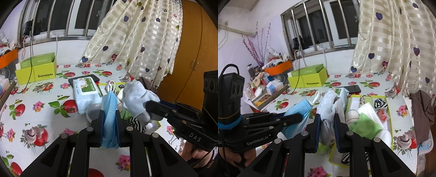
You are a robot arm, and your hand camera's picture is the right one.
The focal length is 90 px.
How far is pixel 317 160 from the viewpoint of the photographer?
183 mm

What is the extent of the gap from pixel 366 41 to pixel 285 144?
2.018 feet

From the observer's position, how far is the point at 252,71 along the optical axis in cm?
84.8

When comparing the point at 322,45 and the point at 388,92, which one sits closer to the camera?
the point at 388,92

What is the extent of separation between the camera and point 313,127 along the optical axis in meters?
0.086

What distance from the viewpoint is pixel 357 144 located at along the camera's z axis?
0.196 ft

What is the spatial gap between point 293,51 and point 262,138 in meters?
0.859

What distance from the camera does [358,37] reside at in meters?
0.491

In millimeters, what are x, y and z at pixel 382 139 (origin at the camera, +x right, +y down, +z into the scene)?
(129, 116, 149)

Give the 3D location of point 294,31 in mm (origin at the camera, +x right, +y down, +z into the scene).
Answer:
(-327, -584, 730)

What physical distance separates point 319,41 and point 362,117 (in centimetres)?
72.7

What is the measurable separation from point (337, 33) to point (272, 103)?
0.715m

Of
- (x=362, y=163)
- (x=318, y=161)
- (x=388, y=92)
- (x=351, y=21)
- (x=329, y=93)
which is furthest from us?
(x=351, y=21)

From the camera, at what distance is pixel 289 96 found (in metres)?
0.549

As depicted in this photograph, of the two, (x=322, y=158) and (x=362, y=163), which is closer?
(x=362, y=163)

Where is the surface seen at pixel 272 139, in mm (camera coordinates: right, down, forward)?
(-73, 66, 86)

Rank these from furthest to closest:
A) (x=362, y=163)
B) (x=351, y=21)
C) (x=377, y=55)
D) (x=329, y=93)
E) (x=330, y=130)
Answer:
(x=351, y=21), (x=377, y=55), (x=329, y=93), (x=330, y=130), (x=362, y=163)

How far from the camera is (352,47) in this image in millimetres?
562

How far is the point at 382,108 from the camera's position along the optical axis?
0.255 meters

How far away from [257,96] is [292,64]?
470 millimetres

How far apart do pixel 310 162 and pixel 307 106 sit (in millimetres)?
168

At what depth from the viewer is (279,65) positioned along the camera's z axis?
0.664 m

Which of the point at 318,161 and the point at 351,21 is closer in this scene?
the point at 318,161
